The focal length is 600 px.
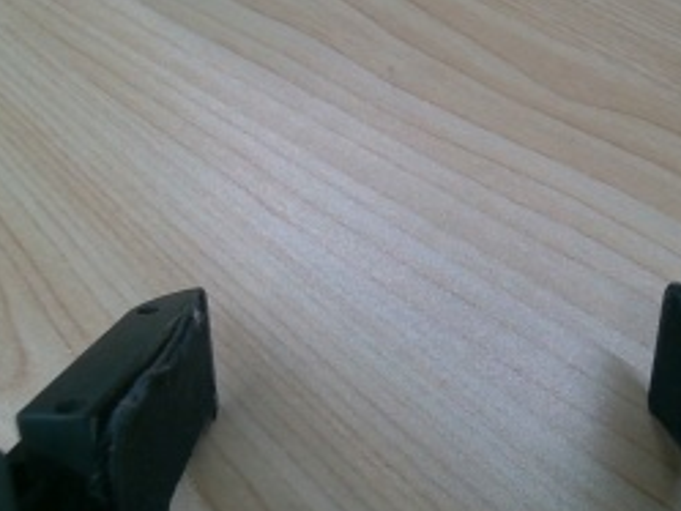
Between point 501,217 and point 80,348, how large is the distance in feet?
0.281

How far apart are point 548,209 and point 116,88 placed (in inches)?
4.11

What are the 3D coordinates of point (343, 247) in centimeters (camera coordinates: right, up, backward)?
(0.1, 0.2, -12.0)

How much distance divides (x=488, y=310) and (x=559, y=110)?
56 mm

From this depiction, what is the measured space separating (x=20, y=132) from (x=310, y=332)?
85mm

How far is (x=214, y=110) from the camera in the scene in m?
0.142

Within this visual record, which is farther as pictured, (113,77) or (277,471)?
(113,77)

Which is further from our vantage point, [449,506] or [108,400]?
[449,506]

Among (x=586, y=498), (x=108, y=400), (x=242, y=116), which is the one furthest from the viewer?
(x=242, y=116)

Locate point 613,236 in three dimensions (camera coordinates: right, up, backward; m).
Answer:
(0.056, 0.004, -0.118)

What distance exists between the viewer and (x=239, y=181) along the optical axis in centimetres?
13.0

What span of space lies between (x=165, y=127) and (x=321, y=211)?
0.044 meters

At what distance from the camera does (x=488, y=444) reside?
9.8 centimetres

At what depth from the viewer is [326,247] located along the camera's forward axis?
0.120 metres

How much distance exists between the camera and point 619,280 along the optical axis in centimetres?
11.3

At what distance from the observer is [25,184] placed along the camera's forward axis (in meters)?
0.133

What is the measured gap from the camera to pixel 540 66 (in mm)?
144

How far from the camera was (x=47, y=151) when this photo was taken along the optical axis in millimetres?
138

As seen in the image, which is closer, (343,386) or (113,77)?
(343,386)

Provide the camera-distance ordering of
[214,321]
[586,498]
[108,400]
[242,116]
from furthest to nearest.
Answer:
[242,116] → [214,321] → [586,498] → [108,400]

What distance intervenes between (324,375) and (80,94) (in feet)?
0.304

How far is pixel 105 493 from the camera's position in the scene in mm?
62

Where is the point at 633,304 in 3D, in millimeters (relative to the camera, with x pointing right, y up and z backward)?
(56, -9, -110)
